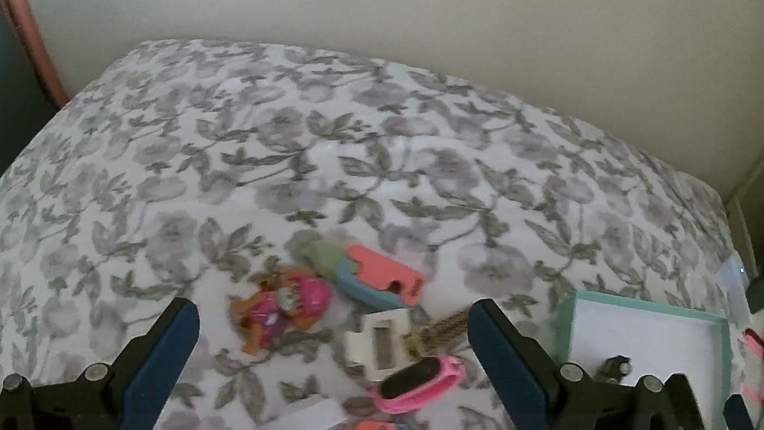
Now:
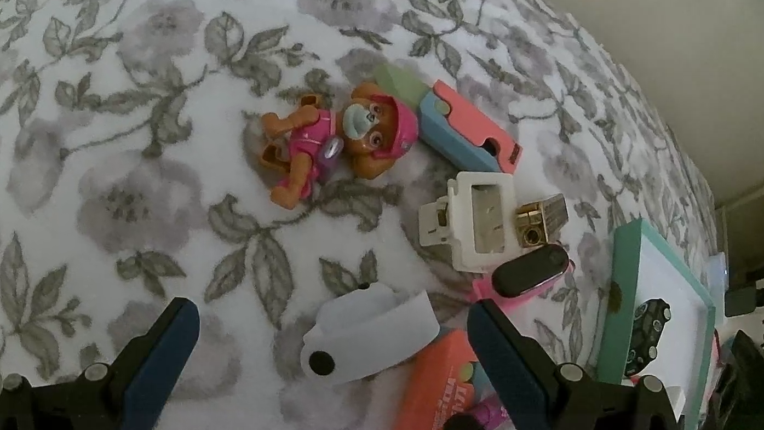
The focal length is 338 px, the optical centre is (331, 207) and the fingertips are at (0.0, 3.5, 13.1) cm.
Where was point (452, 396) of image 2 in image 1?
out of view
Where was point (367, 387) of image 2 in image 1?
out of view
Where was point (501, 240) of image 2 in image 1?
[393, 359]
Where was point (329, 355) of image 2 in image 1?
out of view
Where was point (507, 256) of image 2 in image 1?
[396, 369]
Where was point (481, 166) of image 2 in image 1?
[387, 304]
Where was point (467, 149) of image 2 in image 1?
[373, 295]
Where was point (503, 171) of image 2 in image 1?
[403, 306]
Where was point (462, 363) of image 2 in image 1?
out of view
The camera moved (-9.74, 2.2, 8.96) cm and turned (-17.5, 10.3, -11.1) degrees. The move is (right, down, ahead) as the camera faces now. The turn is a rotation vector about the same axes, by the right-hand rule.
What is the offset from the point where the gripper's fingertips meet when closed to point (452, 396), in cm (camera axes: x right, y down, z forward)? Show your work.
Match in image 1: out of view, so can't triangulate
Depth ≈ 13.2 cm
Right of the camera ≈ 5.7 cm
Down from the camera ≈ 8.8 cm
From the fingertips = (right, down, depth) - fingertips = (5.7, 8.8, 13.2) - (0.0, 3.5, 13.1) = (5.7, 5.3, 0.1) cm
Would closing now pinch that exact spot? no
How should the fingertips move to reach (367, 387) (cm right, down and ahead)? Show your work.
Match in image 1: out of view, so can't triangulate
Depth ≈ 14.6 cm
Right of the camera ≈ 1.7 cm
Down from the camera ≈ 8.7 cm
From the fingertips = (right, down, depth) - fingertips = (1.7, 8.7, 14.6) - (0.0, 3.5, 13.1) = (1.7, 5.2, 1.5) cm
Would closing now pinch that exact spot? no
